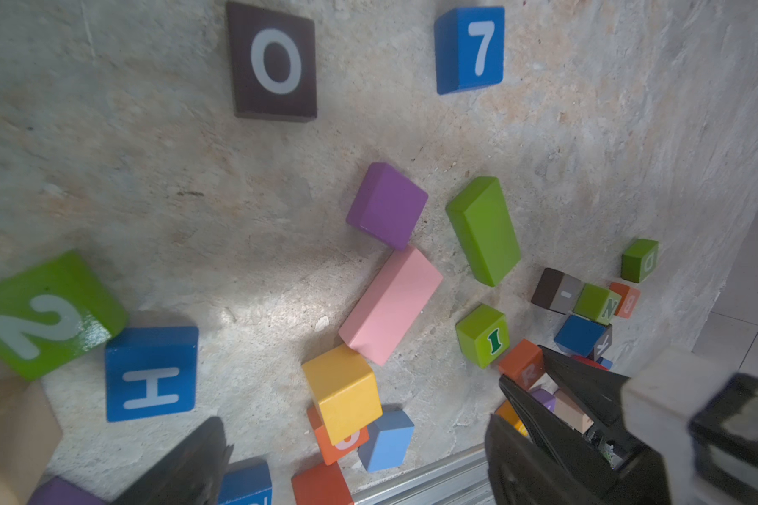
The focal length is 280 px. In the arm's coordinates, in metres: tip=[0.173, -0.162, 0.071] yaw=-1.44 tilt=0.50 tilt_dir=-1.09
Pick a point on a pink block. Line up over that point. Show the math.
Pink block: at (391, 304)
Spot straight below the gripper: (304, 335)
Offset right in the image ~ 0.043 m
Offset up in the image ~ 0.012 m
Image right, in the arm's axes = (cos(yaw), sin(yaw)) = (cos(-1.44), sin(-1.44)) = (0.130, -0.991)
Image up, in the arm's axes = (-sin(yaw), cos(yaw)) = (0.991, 0.130)
Move = offset right * image right + offset up * image up = 0.043 * (0.130, -0.991) + 0.012 * (0.991, 0.130) = (0.017, -0.041) m
Goal = tip + move = (0.173, -0.162) + (0.017, -0.041) = (0.190, -0.203) m
Distance to move = sqrt(0.017**2 + (-0.041)**2) = 0.044 m
Lined up before the move (within 0.02 m)? 0.044 >= 0.02, so no
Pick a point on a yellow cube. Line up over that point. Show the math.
Yellow cube: at (343, 392)
Spot straight below the gripper: (304, 335)
Offset right in the image ~ 0.010 m
Offset up in the image ~ -0.016 m
Image right, in the arm's axes = (cos(yaw), sin(yaw)) = (cos(-1.44), sin(-1.44)) = (0.130, -0.991)
Image up, in the arm's axes = (-sin(yaw), cos(yaw)) = (0.991, 0.130)
Move = offset right * image right + offset up * image up = 0.010 * (0.130, -0.991) + (-0.016) * (0.991, 0.130) = (-0.015, -0.012) m
Goal = tip + move = (0.173, -0.162) + (-0.015, -0.012) = (0.158, -0.174) m
Distance to move = sqrt((-0.015)**2 + (-0.012)**2) = 0.019 m
Lined up before the move (within 0.02 m)? 0.019 < 0.02, so yes
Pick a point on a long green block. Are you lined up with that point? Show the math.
Long green block: at (484, 229)
Spot straight below the gripper: (304, 335)
Offset right in the image ~ 0.104 m
Offset up in the image ~ 0.045 m
Image right, in the arm's axes = (cos(yaw), sin(yaw)) = (cos(-1.44), sin(-1.44)) = (0.130, -0.991)
Image up, in the arm's axes = (-sin(yaw), cos(yaw)) = (0.991, 0.130)
Move = offset right * image right + offset up * image up = 0.104 * (0.130, -0.991) + 0.045 * (0.991, 0.130) = (0.058, -0.097) m
Goal = tip + move = (0.173, -0.162) + (0.058, -0.097) = (0.231, -0.259) m
Distance to move = sqrt(0.058**2 + (-0.097)**2) = 0.113 m
Lined up (within 0.02 m)? 0.113 >= 0.02, so no
